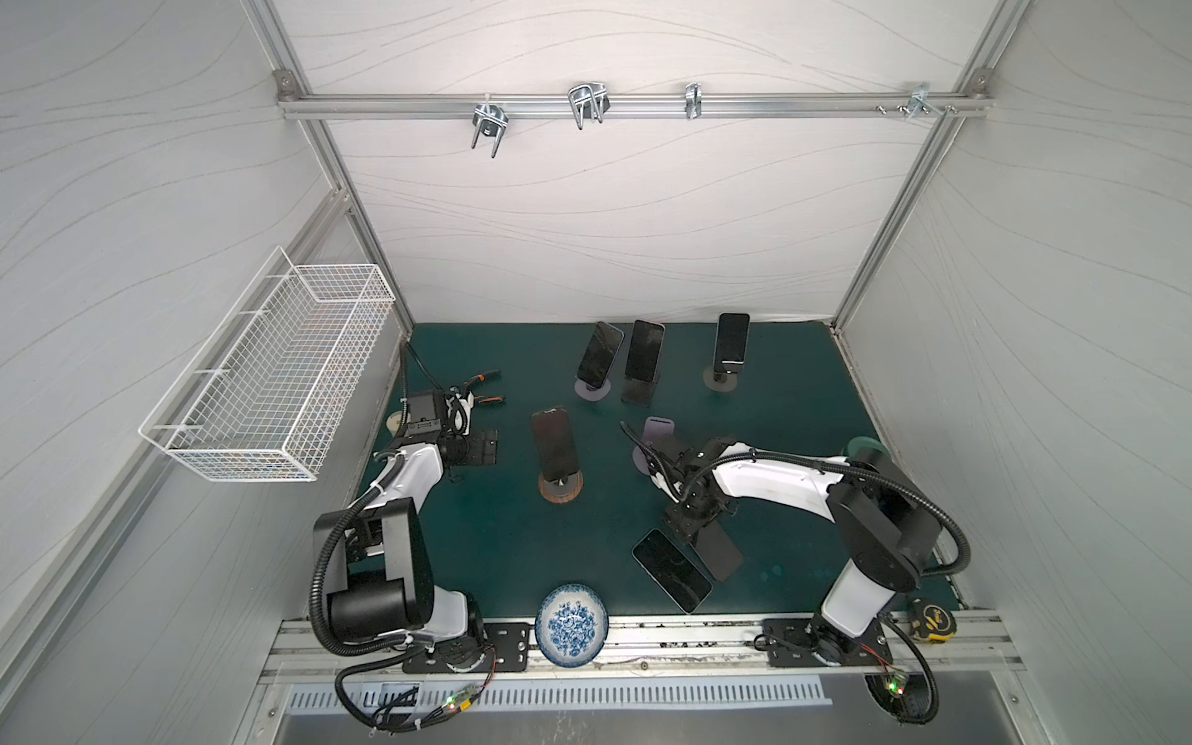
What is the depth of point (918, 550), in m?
0.469
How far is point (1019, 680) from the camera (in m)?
0.734
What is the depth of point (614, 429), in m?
0.777
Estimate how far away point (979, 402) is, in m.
0.816
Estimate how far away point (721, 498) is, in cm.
64.8
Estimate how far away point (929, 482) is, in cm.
95.8
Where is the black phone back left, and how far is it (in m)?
(597, 361), 1.297 m
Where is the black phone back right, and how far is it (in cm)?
(733, 333), 105.3 cm
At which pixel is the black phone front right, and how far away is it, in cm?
(685, 584), 104.9 cm
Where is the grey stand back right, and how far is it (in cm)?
(717, 381), 112.9 cm
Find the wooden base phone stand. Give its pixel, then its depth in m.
(565, 490), 0.930 m
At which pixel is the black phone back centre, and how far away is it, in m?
(644, 355), 1.040 m
